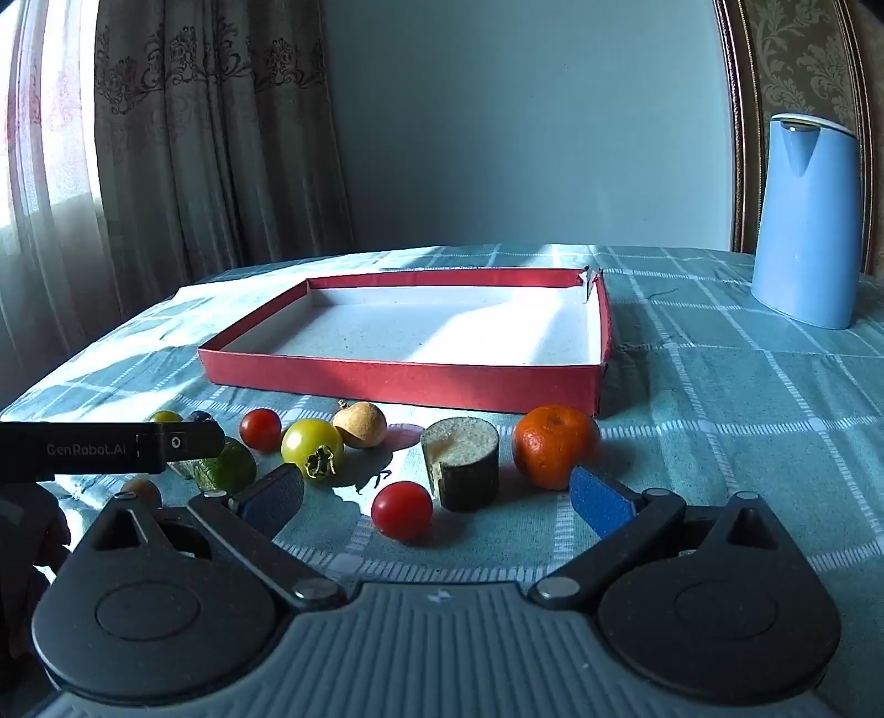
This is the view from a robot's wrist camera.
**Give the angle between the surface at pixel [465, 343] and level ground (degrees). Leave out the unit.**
0

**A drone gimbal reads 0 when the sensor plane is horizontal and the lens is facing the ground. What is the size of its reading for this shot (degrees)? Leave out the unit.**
63

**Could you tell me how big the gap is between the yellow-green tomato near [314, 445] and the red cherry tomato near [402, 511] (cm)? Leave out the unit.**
4.0

